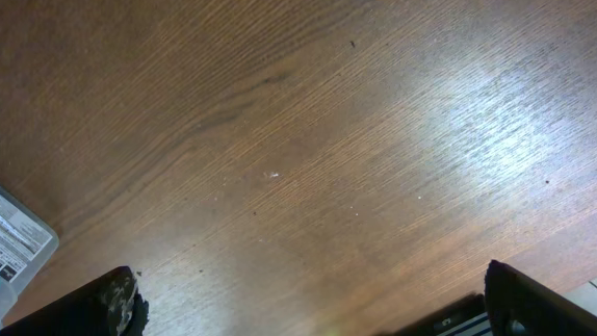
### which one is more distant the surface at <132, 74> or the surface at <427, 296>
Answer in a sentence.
Comparing the surface at <427, 296> and the surface at <132, 74>, the more distant object is the surface at <427, 296>.

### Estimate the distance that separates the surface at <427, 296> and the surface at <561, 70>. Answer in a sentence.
The segment joining the surface at <427, 296> and the surface at <561, 70> has a length of 253 mm.

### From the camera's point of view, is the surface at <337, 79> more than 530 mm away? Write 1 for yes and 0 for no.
0

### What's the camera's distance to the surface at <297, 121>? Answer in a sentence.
Relative to the camera, the surface at <297, 121> sits at a depth of 271 mm.

